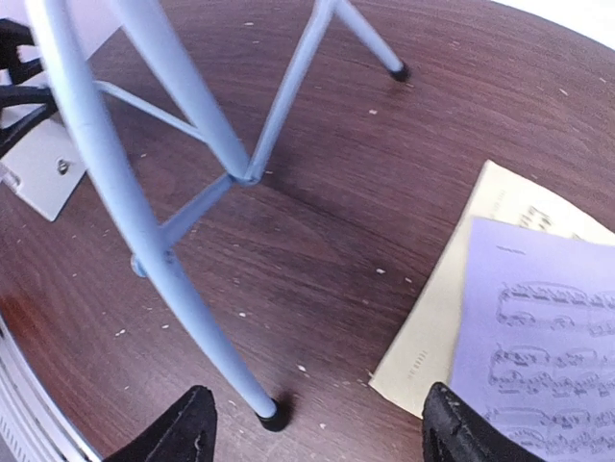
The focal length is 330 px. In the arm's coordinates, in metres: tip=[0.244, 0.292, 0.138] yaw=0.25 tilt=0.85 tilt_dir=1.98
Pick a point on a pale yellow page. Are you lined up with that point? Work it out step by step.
Pale yellow page: pixel (417, 361)
Where the gripper would land, going straight down: (352, 382)
Gap right in the image: about 0.046 m
Gap up in the image: about 0.012 m
Image right, in the arm's axes = (cos(yaw), sin(yaw)) = (cos(0.25), sin(0.25)) = (0.969, 0.247)
Image up, in the arm's axes = (-sin(yaw), cos(yaw)) = (-0.247, 0.969)
Move = gap right * image right + gap up * image up = 0.046 * (0.969, 0.247) + 0.012 * (-0.247, 0.969) = (0.042, 0.023) m
Target = tip + move = (0.244, 0.292) + (0.042, 0.023) = (0.286, 0.315) m
Length of the move = sqrt(0.042^2 + 0.023^2) = 0.048 m
Lined up (within 0.02 m)? 0.048 >= 0.02, so no
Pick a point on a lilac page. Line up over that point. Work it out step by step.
Lilac page: pixel (534, 365)
Where the gripper would land, going straight down: (352, 382)
Gap right in the image: about 0.136 m
Gap up in the image: about -0.005 m, ignoring height (the point only appears above the landing spot because of the viewpoint)
Image right, in the arm's axes = (cos(yaw), sin(yaw)) = (cos(0.25), sin(0.25)) = (0.969, 0.247)
Image up, in the arm's axes = (-sin(yaw), cos(yaw)) = (-0.247, 0.969)
Move = gap right * image right + gap up * image up = 0.136 * (0.969, 0.247) + (-0.005) * (-0.247, 0.969) = (0.133, 0.029) m
Target = tip + move = (0.244, 0.292) + (0.133, 0.029) = (0.377, 0.321) m
Length of the move = sqrt(0.133^2 + 0.029^2) = 0.136 m
Lined up already (within 0.02 m)? 0.136 >= 0.02, so no
